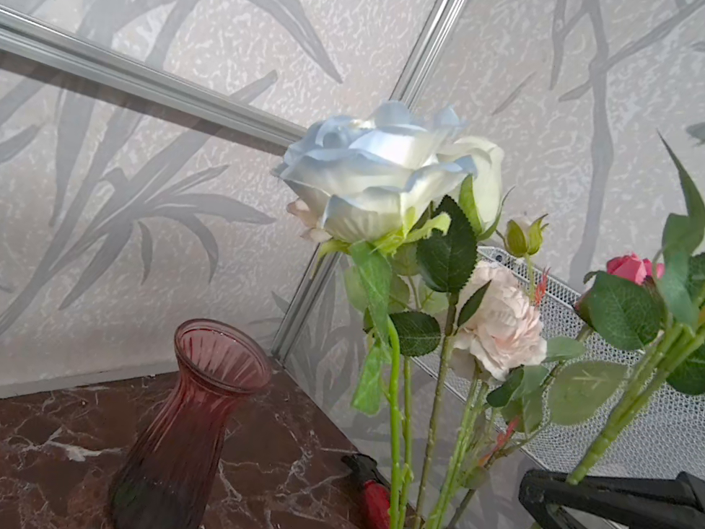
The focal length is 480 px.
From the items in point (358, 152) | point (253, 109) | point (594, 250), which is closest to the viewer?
point (358, 152)

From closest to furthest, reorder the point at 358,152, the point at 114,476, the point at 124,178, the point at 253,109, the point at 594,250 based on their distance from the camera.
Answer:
the point at 358,152 → the point at 114,476 → the point at 124,178 → the point at 253,109 → the point at 594,250

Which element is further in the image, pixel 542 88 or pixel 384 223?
pixel 542 88

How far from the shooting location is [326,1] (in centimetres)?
66.1

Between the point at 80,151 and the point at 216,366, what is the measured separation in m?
0.270

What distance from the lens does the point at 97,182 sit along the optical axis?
0.530m

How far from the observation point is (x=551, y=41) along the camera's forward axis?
30.22 inches

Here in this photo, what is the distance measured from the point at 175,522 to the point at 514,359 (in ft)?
1.152

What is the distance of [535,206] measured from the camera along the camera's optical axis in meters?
0.770

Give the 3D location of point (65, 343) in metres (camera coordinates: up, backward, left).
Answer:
(-0.099, -0.595, 0.388)

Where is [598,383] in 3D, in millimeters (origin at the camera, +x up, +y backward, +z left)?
(-85, -401, -180)

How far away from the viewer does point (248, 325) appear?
2.936ft

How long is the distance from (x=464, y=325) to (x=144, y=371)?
53.0 centimetres

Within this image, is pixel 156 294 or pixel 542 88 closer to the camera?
pixel 156 294

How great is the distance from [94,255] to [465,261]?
47.7cm

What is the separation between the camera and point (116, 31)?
0.468 metres

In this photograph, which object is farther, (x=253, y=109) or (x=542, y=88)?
(x=542, y=88)

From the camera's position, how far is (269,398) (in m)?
0.804

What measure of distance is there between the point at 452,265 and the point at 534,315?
9.4 cm

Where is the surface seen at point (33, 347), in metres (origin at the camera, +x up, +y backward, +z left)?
(-0.100, -0.560, 0.410)

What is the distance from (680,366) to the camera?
0.263 meters

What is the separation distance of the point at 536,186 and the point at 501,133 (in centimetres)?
9.6

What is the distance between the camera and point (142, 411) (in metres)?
0.621
